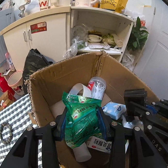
- I'd like the distance from the camera to the open cardboard box at (65, 73). Report lengths in inches. A rough figure will do.
- 8 inches
- How far apart, point to point, are the spot at pixel (111, 134) and the open cardboard box at (65, 73)? Report lengths in inches. A rough figure will do.
- 7 inches
- Ranking the green sachet pack at (82, 116) and the blue-white tissue pack at (115, 110) by distance from the camera, which comes out farther?
- The blue-white tissue pack
- Relative to the spot at pixel (17, 116), how far back does the spot at pixel (102, 46) sit? Report lengths in inches. A rough figure will do.
- 19 inches
